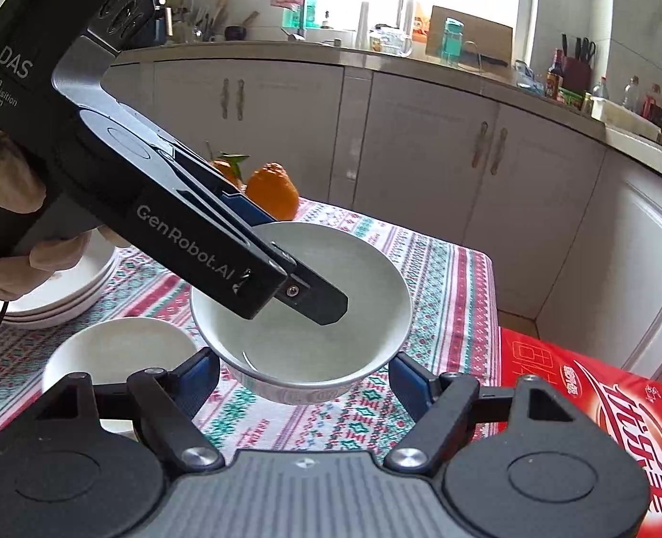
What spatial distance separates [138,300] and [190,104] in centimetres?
104.8

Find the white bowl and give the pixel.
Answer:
[303,322]

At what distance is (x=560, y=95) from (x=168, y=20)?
1533 mm

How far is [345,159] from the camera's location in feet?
3.56

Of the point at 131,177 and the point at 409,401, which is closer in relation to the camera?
the point at 131,177

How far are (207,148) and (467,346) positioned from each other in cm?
115.5

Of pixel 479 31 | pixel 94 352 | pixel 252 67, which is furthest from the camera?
pixel 479 31

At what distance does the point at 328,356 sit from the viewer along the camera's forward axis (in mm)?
172

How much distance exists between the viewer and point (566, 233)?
966 mm

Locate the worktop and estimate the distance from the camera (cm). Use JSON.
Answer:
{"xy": [441, 288], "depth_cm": 43.9}

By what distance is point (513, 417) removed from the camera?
67 millimetres

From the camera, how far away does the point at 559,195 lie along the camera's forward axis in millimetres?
919

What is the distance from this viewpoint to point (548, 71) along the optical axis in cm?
105.4

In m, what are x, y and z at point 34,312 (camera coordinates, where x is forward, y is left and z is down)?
(0.232, 0.263, 0.039)

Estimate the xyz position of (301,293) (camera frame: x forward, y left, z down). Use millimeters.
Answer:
(140, 12, 9)

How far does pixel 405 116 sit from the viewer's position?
964 millimetres

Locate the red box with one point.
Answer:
(603, 408)

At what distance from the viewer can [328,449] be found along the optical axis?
241 mm

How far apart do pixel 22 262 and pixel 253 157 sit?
1.12 meters

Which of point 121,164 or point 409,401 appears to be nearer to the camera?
point 121,164
